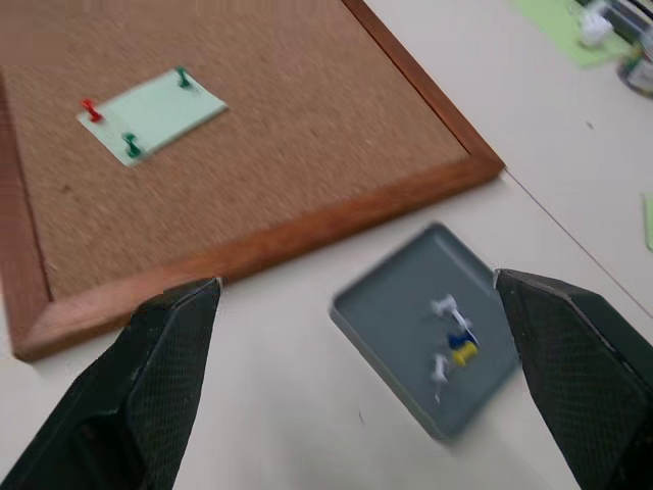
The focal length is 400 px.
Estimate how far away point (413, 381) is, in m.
0.21
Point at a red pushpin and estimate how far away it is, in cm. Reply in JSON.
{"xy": [87, 104], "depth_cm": 24.1}
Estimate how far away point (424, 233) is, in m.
0.25
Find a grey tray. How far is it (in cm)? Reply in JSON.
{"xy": [382, 311], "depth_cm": 22.2}
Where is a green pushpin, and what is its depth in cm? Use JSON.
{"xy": [135, 152], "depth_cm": 23.4}
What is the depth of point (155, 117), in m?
0.25
